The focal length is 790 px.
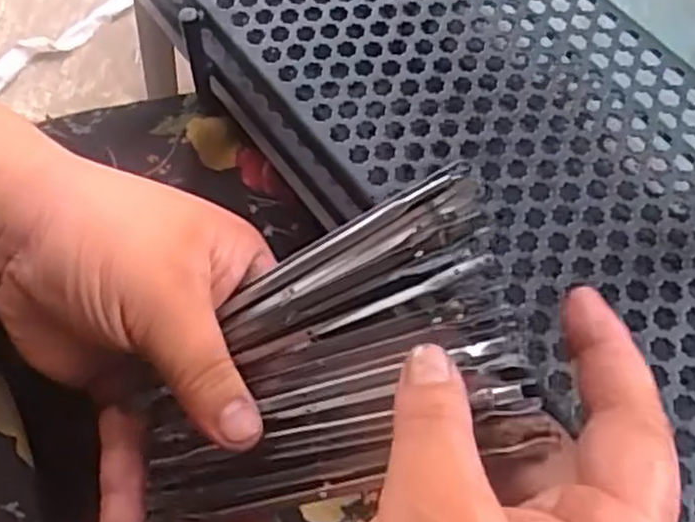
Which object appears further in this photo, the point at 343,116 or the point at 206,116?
the point at 206,116

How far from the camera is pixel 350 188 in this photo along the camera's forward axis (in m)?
0.312

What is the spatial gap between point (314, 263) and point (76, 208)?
0.270ft

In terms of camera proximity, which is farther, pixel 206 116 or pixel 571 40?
pixel 206 116

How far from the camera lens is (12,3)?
38.39 inches

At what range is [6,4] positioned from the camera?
3.202 feet

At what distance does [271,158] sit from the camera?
378 millimetres

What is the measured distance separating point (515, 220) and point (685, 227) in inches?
2.39

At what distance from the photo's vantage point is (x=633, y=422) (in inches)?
8.67

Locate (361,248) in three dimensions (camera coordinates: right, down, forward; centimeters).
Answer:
(0.4, -0.5, 26.5)

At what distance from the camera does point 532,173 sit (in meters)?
0.307

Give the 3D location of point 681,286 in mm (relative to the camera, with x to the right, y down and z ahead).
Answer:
(115, 7, 291)

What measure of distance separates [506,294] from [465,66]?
9.8 cm

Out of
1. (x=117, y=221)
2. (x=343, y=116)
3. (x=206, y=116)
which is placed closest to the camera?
(x=117, y=221)

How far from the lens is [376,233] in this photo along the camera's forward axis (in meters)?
0.263

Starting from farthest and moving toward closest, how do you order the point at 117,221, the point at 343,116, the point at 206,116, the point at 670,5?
the point at 670,5 > the point at 206,116 > the point at 343,116 > the point at 117,221

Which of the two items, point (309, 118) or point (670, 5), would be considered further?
point (670, 5)

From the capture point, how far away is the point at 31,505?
289 mm

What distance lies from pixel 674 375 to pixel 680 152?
0.088 metres

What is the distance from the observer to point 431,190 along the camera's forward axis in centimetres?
25.4

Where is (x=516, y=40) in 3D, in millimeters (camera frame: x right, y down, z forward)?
(71, -94, 331)

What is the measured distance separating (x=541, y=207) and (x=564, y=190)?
0.012m

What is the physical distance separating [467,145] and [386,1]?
0.257 ft
